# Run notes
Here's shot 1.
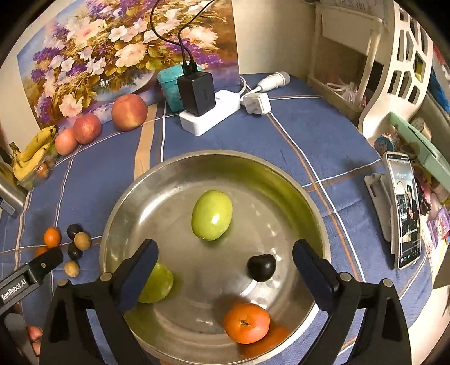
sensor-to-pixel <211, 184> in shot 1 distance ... 21 centimetres.
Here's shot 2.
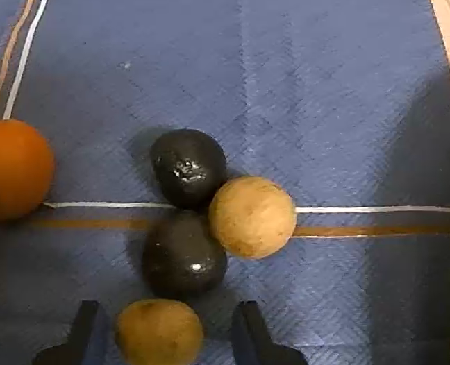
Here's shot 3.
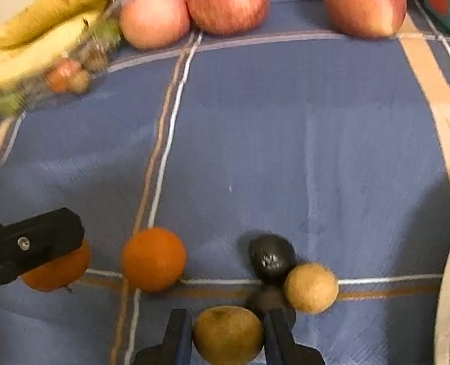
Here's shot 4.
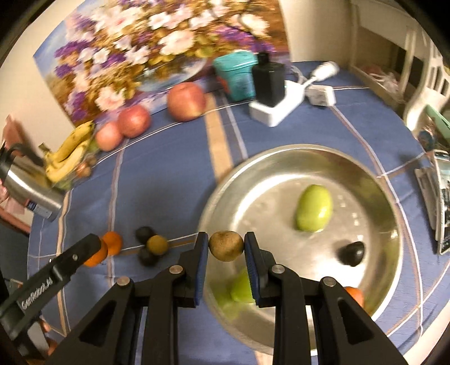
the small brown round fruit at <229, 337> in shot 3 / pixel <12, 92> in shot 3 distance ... 37 centimetres.
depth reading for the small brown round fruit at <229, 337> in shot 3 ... 11 centimetres.
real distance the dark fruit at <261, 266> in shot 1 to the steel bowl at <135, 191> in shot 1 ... 16 centimetres.
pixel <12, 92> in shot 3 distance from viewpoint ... 34 centimetres.
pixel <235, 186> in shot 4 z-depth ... 20 centimetres.
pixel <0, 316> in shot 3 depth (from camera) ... 21 centimetres.
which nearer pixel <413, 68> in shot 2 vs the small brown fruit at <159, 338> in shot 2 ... The small brown fruit at <159, 338> in shot 2.
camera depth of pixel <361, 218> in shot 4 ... 16 centimetres.
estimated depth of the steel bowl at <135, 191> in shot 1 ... 19 centimetres.
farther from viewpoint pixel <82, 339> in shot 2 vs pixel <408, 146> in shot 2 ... Pixel <408, 146> in shot 2.
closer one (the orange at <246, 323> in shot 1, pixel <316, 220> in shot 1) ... The orange at <246, 323> in shot 1.
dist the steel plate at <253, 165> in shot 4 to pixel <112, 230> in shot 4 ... 24 centimetres.
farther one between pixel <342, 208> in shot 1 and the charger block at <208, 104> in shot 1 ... The charger block at <208, 104> in shot 1.
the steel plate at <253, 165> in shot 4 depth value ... 20 centimetres.
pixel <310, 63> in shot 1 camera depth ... 38 centimetres.
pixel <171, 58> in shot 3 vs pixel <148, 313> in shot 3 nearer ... Pixel <148, 313> in shot 3.
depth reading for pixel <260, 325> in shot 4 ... 13 centimetres.
